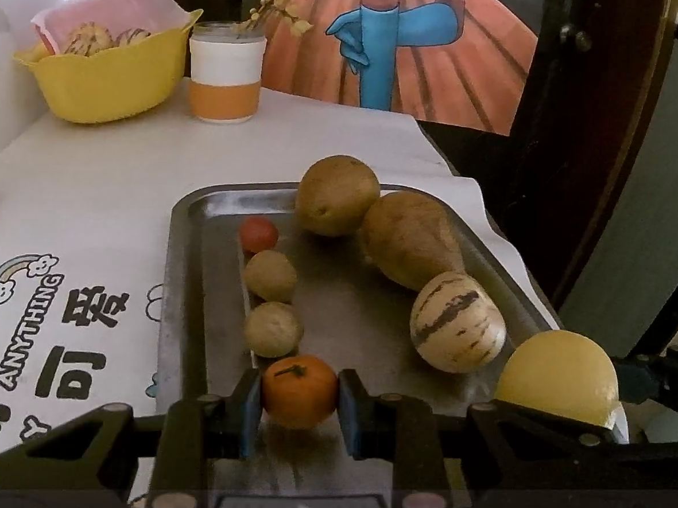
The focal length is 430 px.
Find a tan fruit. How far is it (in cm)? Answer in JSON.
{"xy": [339, 188], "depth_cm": 25.7}
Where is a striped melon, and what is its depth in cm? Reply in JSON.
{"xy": [456, 325], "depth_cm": 17.8}
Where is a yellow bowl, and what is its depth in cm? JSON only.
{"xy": [109, 85], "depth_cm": 36.5}
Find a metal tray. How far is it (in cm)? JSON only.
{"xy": [354, 315], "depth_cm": 23.3}
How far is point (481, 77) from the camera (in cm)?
74.9
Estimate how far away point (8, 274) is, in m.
0.226
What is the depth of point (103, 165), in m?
0.346
